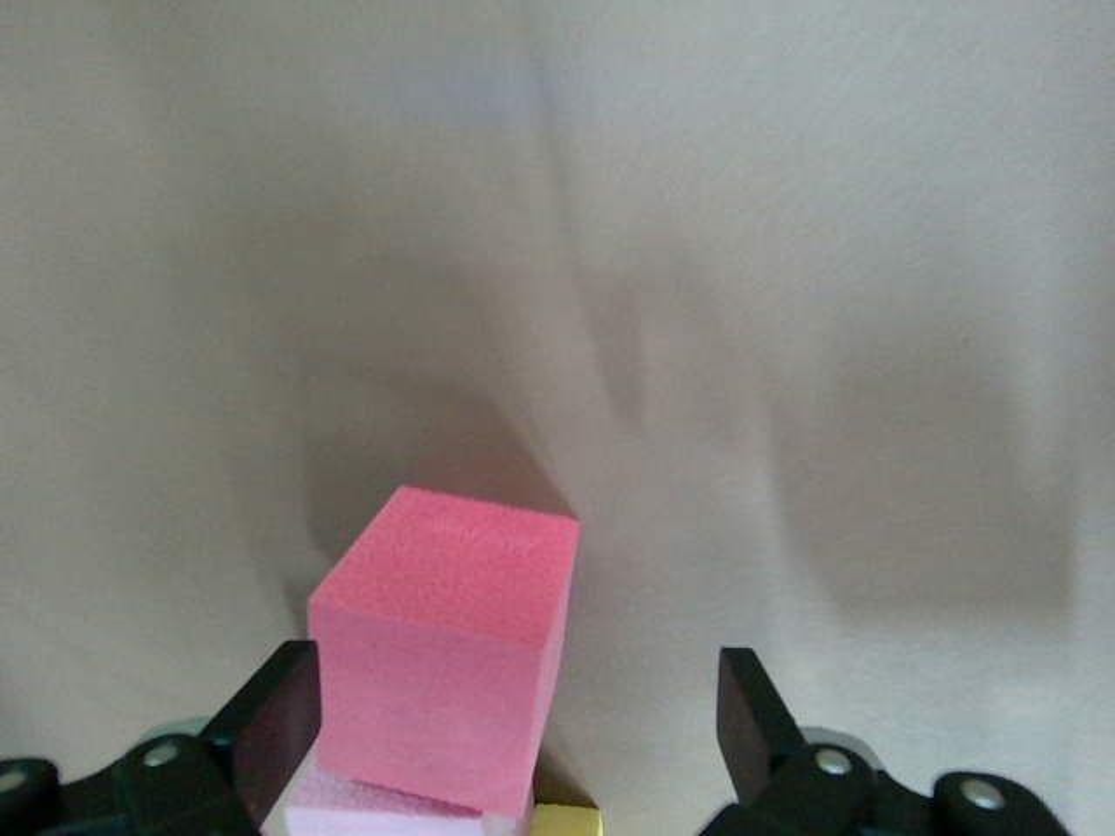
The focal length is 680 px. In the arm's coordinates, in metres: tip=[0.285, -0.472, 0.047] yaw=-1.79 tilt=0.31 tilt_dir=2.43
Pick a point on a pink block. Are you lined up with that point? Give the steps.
Pink block: pixel (448, 650)
Going straight down, the gripper lands at: (520, 680)
Gap right in the picture: about -0.017 m
Gap up in the picture: about 0.007 m
Picture right, in the arm's axes = (cos(yaw), sin(yaw)) = (cos(-1.79), sin(-1.79)) = (-0.217, -0.976)
Picture up, in the arm's axes = (-sin(yaw), cos(yaw)) = (0.976, -0.217)
Move = gap right * picture right + gap up * picture up = -0.017 * (-0.217, -0.976) + 0.007 * (0.976, -0.217) = (0.011, 0.015) m
Target = tip + move = (0.285, -0.472) + (0.011, 0.015) = (0.296, -0.457) m
Length of the move = sqrt(0.011^2 + 0.015^2) = 0.019 m
Lined up (within 0.02 m)? 0.019 < 0.02, so yes
